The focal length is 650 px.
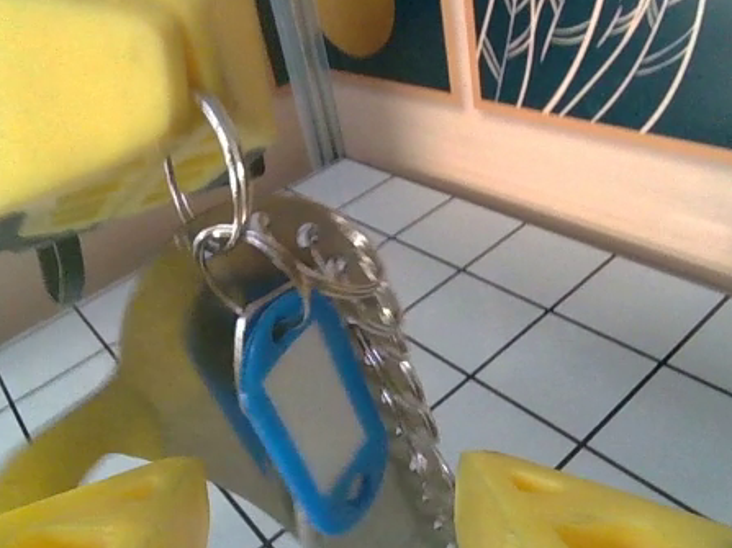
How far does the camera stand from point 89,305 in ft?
2.31

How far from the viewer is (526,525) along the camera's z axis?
7.1 centimetres

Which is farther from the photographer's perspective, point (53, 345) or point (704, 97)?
point (53, 345)

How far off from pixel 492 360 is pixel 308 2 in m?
0.52

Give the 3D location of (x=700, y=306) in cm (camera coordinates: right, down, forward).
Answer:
(26.9, 2.6, 54.3)

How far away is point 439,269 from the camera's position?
2.120ft

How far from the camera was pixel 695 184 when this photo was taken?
0.55m

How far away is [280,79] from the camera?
0.85 m

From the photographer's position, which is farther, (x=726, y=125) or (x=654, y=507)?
(x=726, y=125)

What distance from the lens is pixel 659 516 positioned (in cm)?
7.3

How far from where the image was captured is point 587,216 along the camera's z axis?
652 mm

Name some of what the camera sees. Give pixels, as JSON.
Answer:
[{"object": "ring", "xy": [207, 170]}, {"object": "blue key", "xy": [310, 409]}]

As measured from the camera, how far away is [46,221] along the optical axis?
3.82 inches

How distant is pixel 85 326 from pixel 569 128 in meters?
0.53

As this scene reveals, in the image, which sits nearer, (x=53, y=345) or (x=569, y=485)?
(x=569, y=485)

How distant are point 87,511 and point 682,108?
556 millimetres

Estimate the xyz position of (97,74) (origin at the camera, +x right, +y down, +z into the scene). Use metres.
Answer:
(-0.034, -0.025, 0.079)

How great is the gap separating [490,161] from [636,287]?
21.6 centimetres
